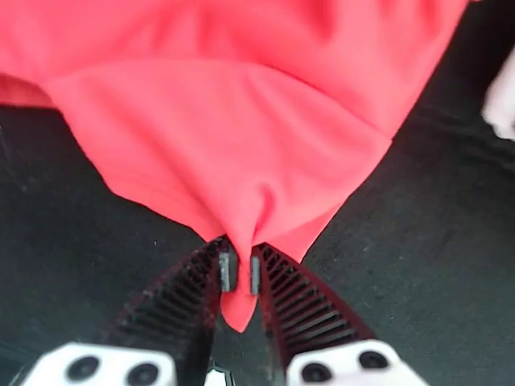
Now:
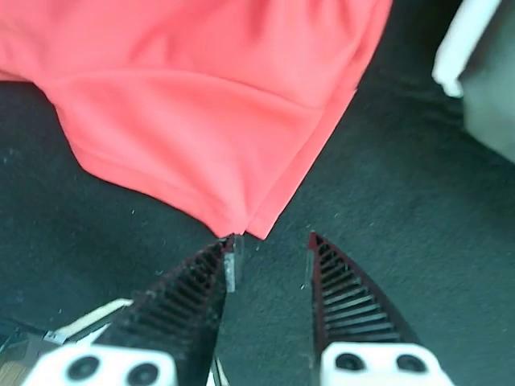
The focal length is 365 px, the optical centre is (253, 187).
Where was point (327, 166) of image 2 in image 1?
[358, 201]
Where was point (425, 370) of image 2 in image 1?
on the gripper
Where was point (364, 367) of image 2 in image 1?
on the gripper
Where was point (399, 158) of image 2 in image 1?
[434, 193]
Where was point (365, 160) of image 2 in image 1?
[399, 195]
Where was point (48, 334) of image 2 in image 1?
hidden
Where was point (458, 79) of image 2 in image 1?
[512, 128]
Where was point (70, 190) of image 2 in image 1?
[91, 221]
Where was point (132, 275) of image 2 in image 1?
hidden
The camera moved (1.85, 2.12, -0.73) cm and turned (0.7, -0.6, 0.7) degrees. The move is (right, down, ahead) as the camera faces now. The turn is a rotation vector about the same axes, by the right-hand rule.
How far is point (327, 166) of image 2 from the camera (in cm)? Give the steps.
Same point in image 1: (358, 201)
Lens distortion: small
Corrected for the turn = (358, 201) rotated by (-0.7, 0.6, -0.7) degrees = (362, 204)
Parallax in y = 204 - 166 = 38 px
Pixels from centre = 204 - 187 = 17 px
Depth = (focal length · move down - pixels from centre · move ahead) / parallax = (365 · 2.12 - 17 · (-0.73)) / 38 = (773.8 - (-12.41)) / 38 = 786.21 / 38 = 20.7 cm
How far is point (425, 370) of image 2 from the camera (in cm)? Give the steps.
Same point in image 1: it moves with the camera, so can't triangulate
Depth by eye ≈ 7.4 cm
